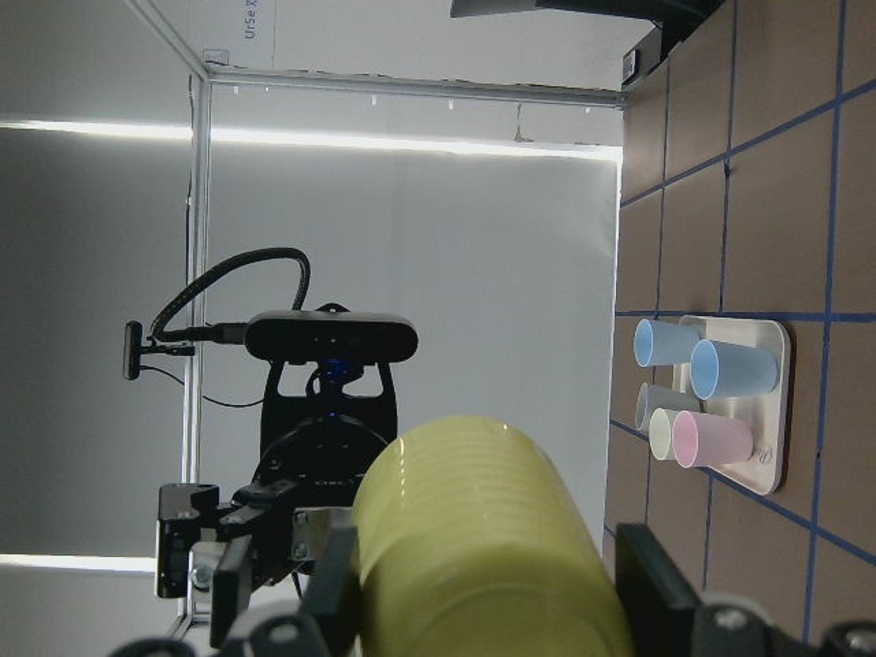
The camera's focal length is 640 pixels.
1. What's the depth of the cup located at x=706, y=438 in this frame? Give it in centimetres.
82.4
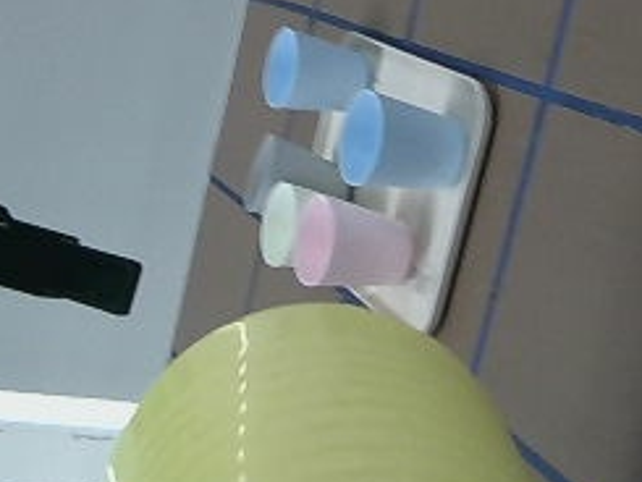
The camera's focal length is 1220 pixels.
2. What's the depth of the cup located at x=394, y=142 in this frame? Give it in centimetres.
93.9
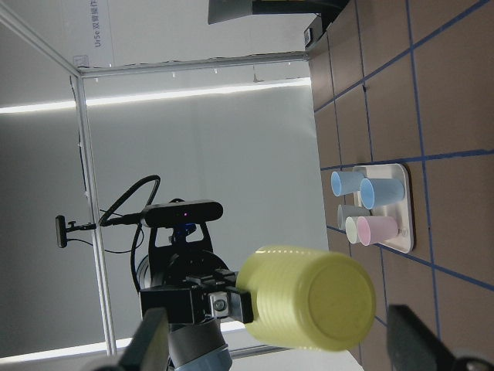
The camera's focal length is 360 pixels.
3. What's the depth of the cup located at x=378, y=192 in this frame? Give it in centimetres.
85.1
